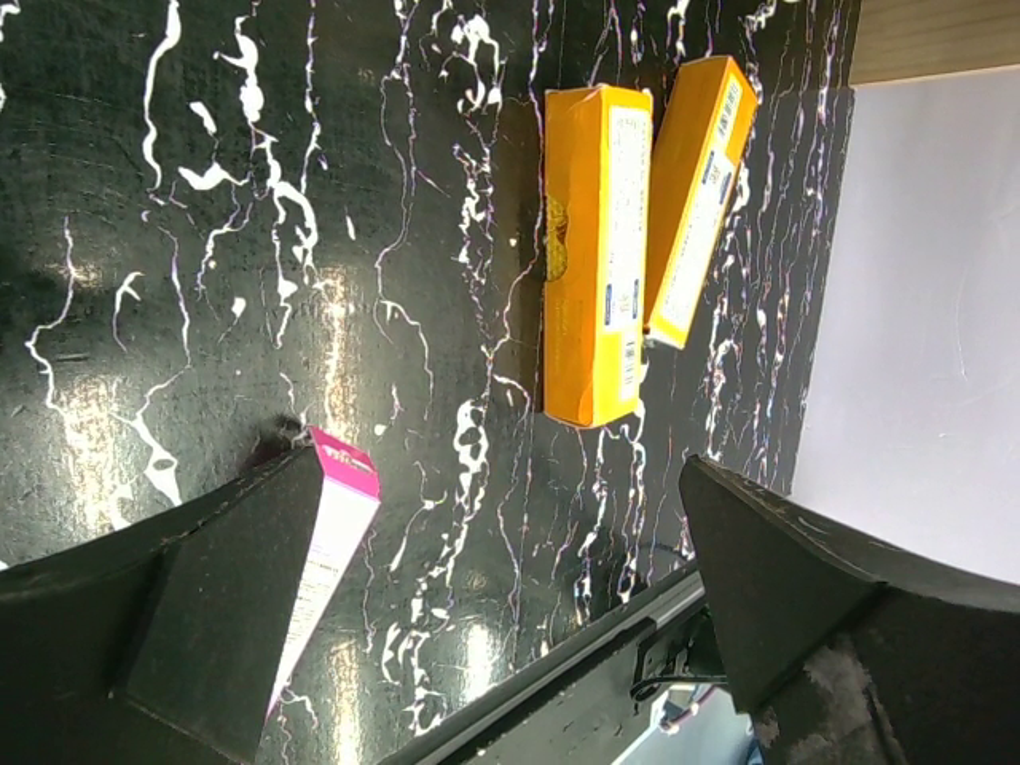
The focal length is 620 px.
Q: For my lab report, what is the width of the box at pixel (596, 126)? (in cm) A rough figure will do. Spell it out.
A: Six centimetres.
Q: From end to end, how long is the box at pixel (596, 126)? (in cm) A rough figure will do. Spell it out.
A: Eighteen centimetres.
